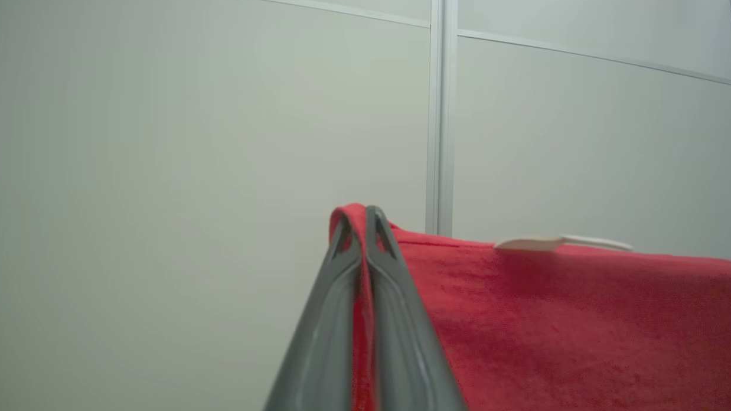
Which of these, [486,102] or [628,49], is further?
[628,49]

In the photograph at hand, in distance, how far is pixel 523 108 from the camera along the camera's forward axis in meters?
0.702

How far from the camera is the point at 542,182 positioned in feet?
2.334

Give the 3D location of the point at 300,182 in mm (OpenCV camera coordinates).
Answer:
(-136, -49, 607)

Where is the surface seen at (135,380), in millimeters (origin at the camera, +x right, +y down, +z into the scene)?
(-435, 332, 539)

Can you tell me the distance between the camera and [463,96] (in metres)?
0.676

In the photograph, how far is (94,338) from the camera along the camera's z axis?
1.731ft

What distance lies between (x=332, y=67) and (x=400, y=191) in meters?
0.310

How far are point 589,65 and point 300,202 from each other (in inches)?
32.90

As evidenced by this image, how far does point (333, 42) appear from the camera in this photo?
0.617 meters

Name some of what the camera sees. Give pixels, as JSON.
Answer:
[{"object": "garment", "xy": [582, 321]}]

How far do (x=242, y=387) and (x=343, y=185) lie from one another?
0.450 metres

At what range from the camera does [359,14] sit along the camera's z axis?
627 millimetres

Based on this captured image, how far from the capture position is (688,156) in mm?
784

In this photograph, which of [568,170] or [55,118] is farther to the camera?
[568,170]

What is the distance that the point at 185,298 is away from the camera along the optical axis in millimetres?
561

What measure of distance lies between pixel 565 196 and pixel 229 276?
0.812 m
